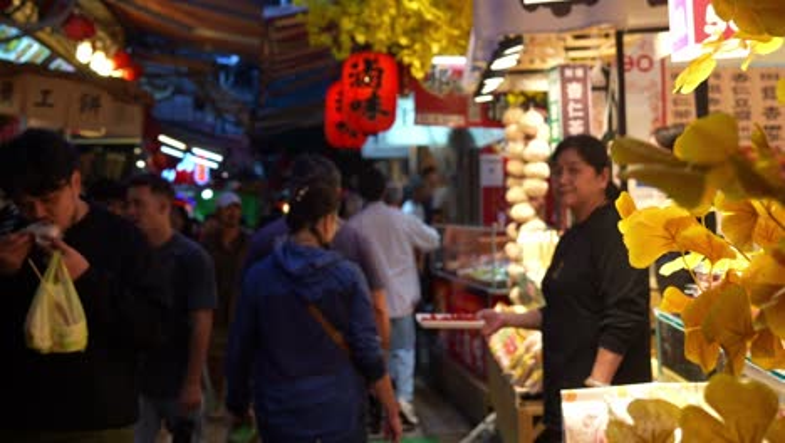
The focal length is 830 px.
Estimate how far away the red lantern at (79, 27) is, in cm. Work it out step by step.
Endpoints: (62, 28), (96, 28)
Real size ≈ 35.5 cm
Size in the image = 96 - 62 = 34 px
Depth = focal length * real size / size in the image = 830 * 35.5 / 34 = 866.6 cm
